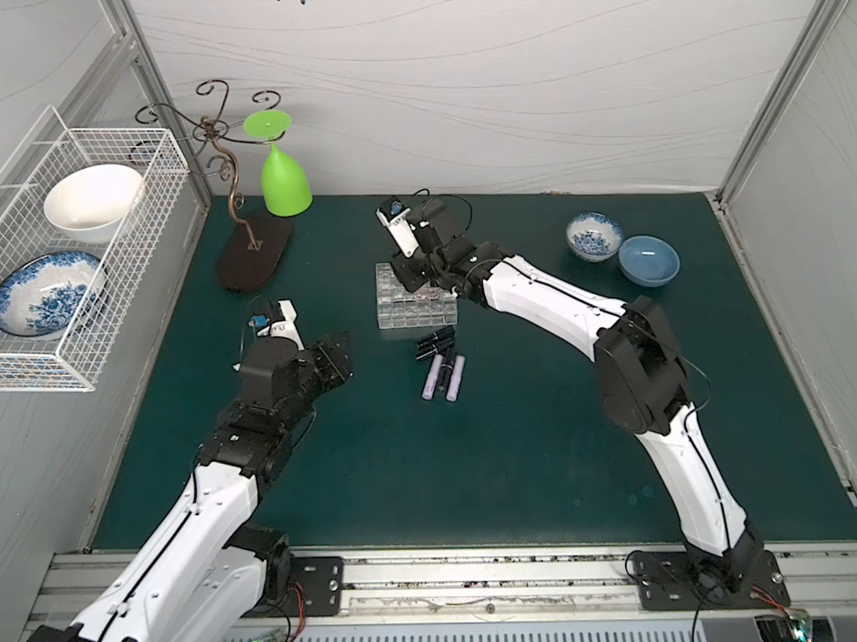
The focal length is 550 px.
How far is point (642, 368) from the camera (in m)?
0.603
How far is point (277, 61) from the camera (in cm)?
100.8
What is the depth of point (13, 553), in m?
0.695
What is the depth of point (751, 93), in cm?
108.2
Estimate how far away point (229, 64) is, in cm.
100.9
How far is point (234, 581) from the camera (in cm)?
58.9
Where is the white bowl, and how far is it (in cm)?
(105, 194), 73.6 cm
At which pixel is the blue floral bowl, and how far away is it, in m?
(594, 238), 1.144 m
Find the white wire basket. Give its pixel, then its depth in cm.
(31, 286), 64.6 cm
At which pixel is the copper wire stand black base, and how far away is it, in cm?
(249, 258), 111.1 cm
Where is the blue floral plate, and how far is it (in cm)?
(43, 294), 65.7 cm
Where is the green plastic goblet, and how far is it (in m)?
(286, 191), 0.936 m
